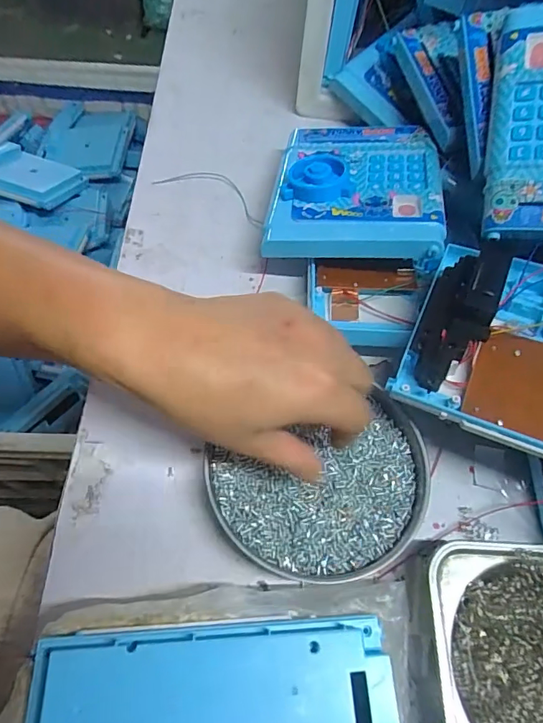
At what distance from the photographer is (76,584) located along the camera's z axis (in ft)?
0.882

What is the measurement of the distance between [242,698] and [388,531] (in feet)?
0.404

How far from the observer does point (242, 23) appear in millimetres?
589

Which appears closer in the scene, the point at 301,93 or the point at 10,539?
the point at 10,539

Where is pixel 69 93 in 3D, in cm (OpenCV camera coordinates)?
(-42.7, -56.8, 99.0)

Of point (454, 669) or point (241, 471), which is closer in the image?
point (454, 669)

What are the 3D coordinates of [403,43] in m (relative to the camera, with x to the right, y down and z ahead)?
(0.117, -0.283, 0.416)

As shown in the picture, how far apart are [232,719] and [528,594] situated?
6.40 inches

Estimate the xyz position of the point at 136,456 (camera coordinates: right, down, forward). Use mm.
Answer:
(-89, 63, 309)

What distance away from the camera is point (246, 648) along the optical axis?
0.212m

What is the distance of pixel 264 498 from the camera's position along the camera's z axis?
29.3 centimetres

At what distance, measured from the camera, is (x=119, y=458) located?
0.307 metres

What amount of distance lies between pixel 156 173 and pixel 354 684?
0.425 meters

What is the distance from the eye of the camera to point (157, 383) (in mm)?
211

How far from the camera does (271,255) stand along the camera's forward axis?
0.354 m

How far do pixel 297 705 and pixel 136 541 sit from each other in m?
0.132

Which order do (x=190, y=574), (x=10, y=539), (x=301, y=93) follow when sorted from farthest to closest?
(x=301, y=93) → (x=10, y=539) → (x=190, y=574)

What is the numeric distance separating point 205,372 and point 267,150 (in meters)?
0.342

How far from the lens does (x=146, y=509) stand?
296 mm

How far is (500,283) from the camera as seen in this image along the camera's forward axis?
27.7 centimetres

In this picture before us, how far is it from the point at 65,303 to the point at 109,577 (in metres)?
0.162

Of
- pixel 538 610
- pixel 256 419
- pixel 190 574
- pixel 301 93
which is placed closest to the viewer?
pixel 256 419

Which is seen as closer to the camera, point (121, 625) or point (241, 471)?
point (121, 625)
